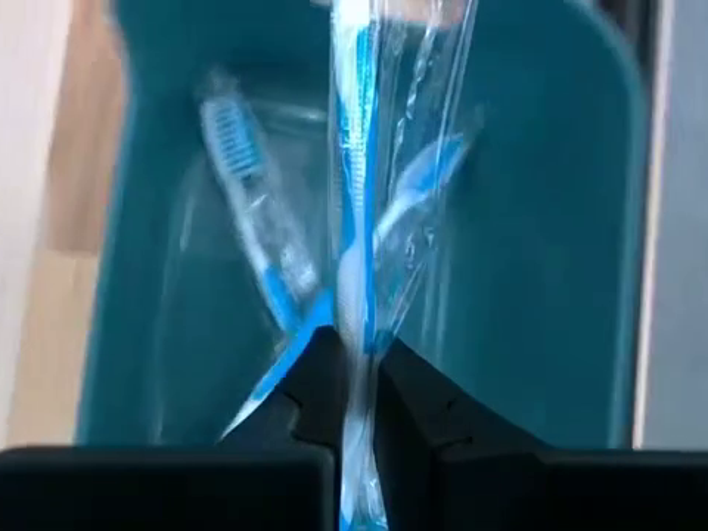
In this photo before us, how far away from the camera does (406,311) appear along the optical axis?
0.19 meters

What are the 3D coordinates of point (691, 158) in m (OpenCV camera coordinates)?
(0.165, -0.053, 0.251)

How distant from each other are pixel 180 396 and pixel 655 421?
218 mm

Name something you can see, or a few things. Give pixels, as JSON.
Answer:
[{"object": "wrapped blue toothbrush", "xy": [347, 177]}]

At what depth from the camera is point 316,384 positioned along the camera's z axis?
0.08 meters

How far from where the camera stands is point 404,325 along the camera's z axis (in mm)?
192

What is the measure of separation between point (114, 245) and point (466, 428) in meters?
0.12

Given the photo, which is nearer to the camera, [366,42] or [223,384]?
[366,42]

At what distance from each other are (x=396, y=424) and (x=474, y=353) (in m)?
0.12

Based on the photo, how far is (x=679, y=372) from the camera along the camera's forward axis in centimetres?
24.4

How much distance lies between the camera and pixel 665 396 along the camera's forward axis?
0.790 ft

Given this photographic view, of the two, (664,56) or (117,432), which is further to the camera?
(664,56)

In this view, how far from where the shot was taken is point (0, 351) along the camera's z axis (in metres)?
0.16

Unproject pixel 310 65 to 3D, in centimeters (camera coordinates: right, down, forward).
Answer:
(-1.6, -7.1, 16.9)

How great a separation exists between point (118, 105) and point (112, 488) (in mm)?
174

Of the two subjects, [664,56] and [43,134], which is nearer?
[43,134]

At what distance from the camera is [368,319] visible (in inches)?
3.88

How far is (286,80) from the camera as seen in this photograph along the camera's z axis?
0.17m
